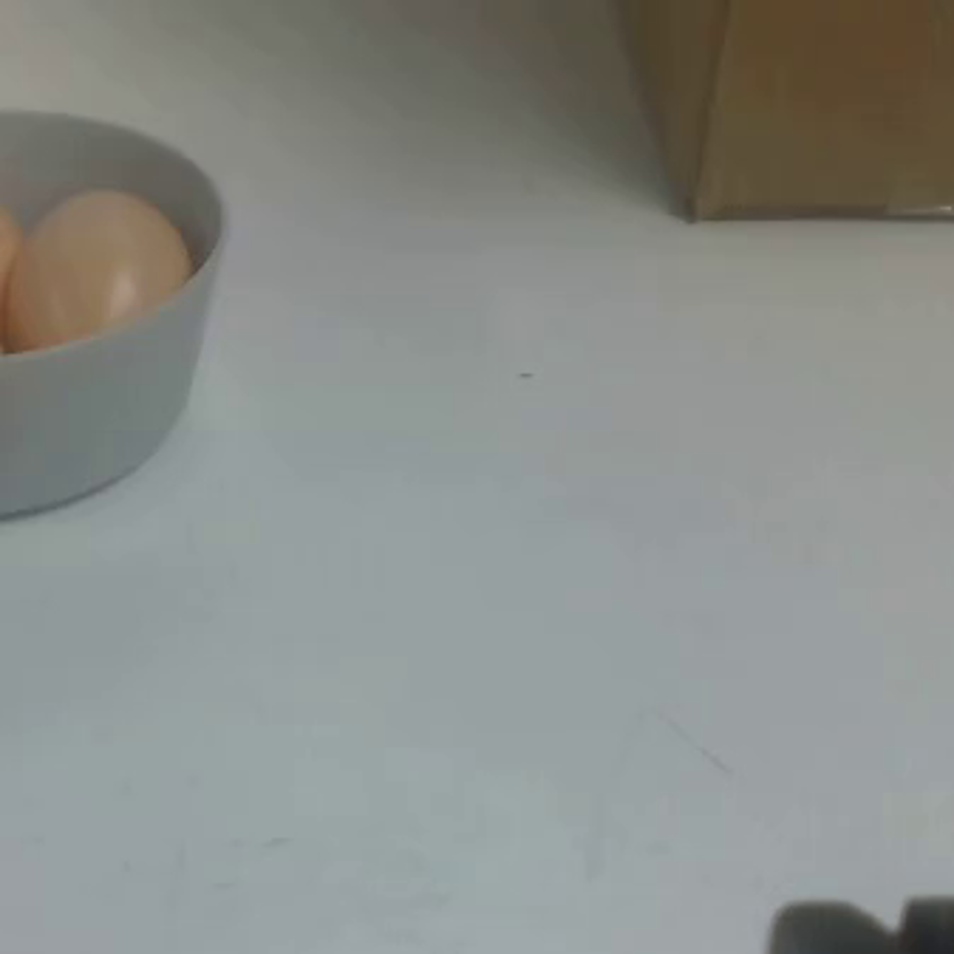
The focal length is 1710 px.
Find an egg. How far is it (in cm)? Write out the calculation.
Location: (100, 261)
Edge pixels: (11, 290), (180, 234)
Size in pixels = sqrt((180 - 11)**2 + (290 - 234)**2) = 178 px
Actual size ~ 4.0 cm
Depth = focal length * actual size / size in pixels = 1710 * 4.0 / 178 = 38.4 cm
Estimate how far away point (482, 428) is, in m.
0.399
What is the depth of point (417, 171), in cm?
49.9
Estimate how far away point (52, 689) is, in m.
0.335
